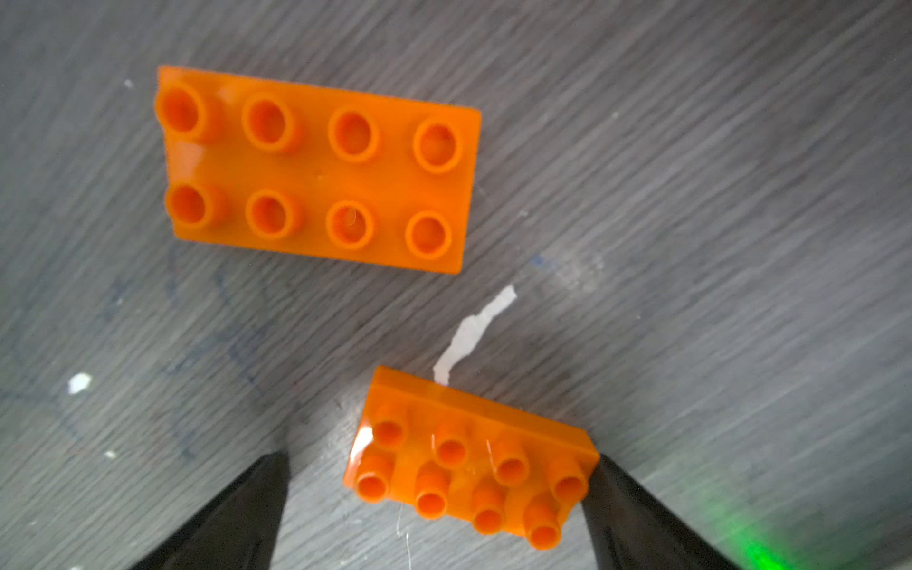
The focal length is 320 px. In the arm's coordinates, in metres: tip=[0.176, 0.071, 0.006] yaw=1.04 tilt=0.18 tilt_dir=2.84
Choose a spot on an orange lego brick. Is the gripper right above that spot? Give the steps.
Orange lego brick: pixel (473, 464)
Spot straight below the gripper: (445, 468)
Error right in the image ≈ 0.008 m
Error up in the image ≈ 0.010 m
Image right, in the arm's axes = (cos(yaw), sin(yaw)) = (cos(1.04), sin(1.04)) = (0.506, 0.862)
Image up, in the arm's axes = (-sin(yaw), cos(yaw)) = (-0.862, 0.506)
Move = error right × image right + error up × image up = 0.008 × (0.506, 0.862) + 0.010 × (-0.862, 0.506) = (-0.005, 0.012) m
Goal = tip + move = (0.176, 0.071) + (-0.005, 0.012) = (0.171, 0.083) m
Distance to move = √((-0.005)² + 0.012²) = 0.013 m
Lined up (within 0.02 m)? 0.013 < 0.02, so yes
